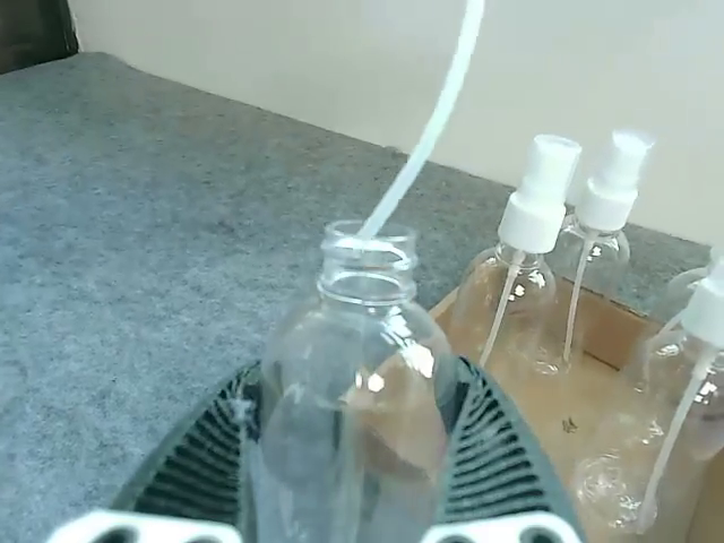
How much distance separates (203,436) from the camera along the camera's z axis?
0.314 ft

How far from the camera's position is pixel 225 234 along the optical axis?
0.376m

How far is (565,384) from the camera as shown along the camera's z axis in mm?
287

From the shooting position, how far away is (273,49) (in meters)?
0.526

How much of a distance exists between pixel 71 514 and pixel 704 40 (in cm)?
46.3

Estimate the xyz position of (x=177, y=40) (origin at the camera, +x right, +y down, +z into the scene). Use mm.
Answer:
(-225, -264, 582)

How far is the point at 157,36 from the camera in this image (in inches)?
23.42

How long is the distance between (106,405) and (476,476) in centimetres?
23.0

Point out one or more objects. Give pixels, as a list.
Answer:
- clear bottle (352,375)

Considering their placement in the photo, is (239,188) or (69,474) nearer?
(69,474)

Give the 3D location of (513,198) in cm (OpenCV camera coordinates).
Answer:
(5.4, -2.9, 20.0)

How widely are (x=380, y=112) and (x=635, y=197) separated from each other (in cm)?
32.2

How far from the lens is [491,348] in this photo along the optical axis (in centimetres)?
23.2

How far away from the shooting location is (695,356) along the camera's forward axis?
17.4 cm

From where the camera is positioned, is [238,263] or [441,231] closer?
[238,263]

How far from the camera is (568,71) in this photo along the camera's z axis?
40.4 centimetres

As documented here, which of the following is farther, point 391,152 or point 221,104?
point 221,104

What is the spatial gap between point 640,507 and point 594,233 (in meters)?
0.127
